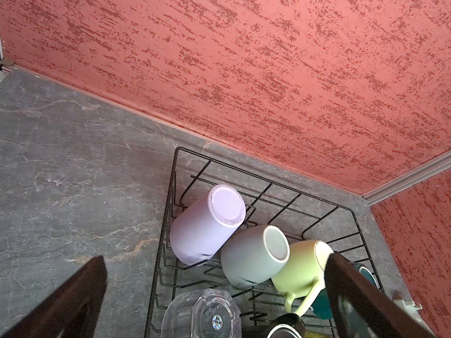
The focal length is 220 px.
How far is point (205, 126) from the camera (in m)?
0.597
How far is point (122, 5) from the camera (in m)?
0.385
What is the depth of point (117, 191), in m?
0.399
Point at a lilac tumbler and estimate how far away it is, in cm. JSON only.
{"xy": [206, 224], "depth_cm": 30.4}
